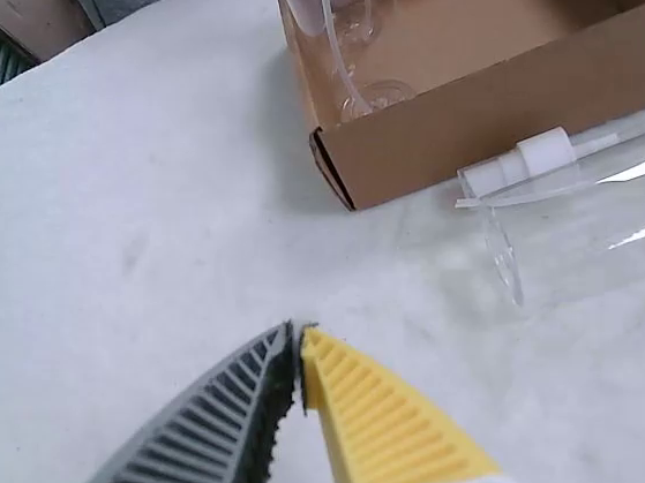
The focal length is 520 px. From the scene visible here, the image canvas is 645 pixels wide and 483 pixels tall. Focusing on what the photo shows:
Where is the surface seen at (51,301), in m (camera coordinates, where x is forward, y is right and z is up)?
(0.313, -0.161, -0.036)

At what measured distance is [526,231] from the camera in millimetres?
233

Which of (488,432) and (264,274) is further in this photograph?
(264,274)

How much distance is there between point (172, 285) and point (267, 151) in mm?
101

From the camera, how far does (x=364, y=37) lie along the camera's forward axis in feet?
1.156

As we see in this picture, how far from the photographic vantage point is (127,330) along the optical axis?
0.939 feet

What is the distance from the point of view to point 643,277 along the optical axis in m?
0.209

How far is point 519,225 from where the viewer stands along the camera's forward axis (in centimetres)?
23.5

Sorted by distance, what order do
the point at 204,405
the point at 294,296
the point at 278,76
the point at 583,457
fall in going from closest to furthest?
the point at 204,405, the point at 583,457, the point at 294,296, the point at 278,76

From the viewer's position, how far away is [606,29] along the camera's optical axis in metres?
0.214

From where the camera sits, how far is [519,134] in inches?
10.00

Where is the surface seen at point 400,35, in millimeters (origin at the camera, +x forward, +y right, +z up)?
(349, 53, 139)

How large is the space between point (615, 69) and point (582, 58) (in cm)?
2.0

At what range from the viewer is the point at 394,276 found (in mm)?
250

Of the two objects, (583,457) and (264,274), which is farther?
(264,274)

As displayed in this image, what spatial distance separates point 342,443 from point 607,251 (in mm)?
174

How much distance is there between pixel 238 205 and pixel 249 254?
3.7 centimetres

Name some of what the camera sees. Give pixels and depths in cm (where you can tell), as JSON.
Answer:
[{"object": "brown panel", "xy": [12, 4]}, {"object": "white table", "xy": [132, 194], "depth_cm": 34.8}]
